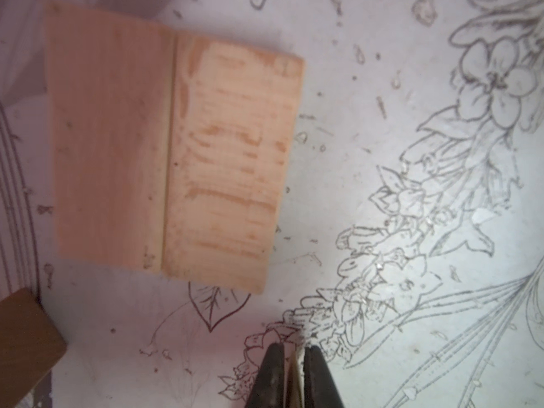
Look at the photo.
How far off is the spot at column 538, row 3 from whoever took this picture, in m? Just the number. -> 0.065
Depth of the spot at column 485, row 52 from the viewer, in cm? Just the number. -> 7.0
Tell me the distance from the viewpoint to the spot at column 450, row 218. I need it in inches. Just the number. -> 3.3
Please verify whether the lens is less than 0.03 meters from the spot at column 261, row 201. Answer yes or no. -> No.
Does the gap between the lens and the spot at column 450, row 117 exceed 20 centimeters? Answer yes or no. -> No.
